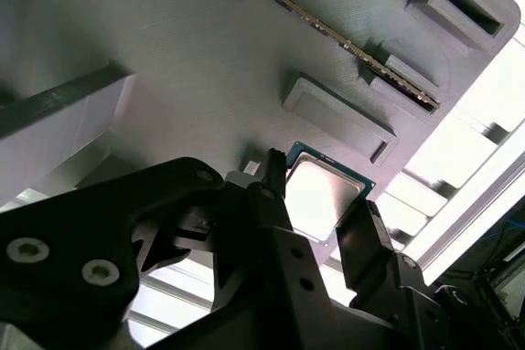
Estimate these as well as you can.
Hey, how wide's the grey holder block at pixel x=316, y=104? I need it in cm. Roughly is fine. Format: JSON
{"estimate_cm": 2}
What would a ruler say the grey holder block at pixel x=316, y=104 is, lengthwise? I need it in cm. Roughly is fine. Format: JSON
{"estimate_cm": 6}
What is the depth value of the grey holder block at pixel x=316, y=104? I need it in cm. Roughly is fine. Format: JSON
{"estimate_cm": 17}
